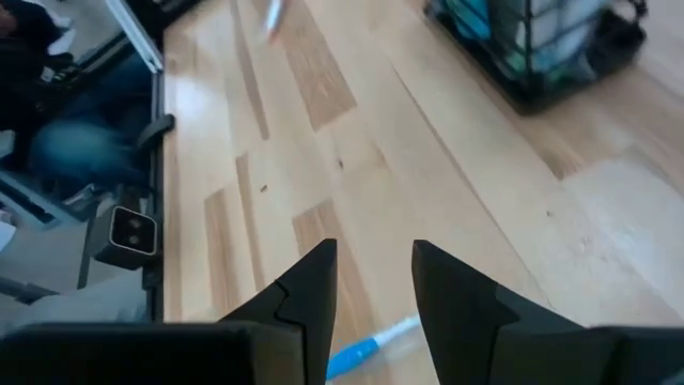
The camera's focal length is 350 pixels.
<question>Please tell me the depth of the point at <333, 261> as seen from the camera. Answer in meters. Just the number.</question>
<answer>0.090</answer>
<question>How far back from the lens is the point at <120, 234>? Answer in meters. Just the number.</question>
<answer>0.301</answer>
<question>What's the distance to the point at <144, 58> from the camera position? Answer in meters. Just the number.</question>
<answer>0.516</answer>
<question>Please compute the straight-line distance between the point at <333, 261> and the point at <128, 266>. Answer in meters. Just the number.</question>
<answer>0.297</answer>
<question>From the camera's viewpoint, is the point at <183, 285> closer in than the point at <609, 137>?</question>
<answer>no</answer>
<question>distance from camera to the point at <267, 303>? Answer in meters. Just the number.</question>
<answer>0.065</answer>
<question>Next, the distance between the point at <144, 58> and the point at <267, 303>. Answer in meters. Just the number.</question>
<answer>0.576</answer>
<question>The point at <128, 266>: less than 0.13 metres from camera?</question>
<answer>no</answer>
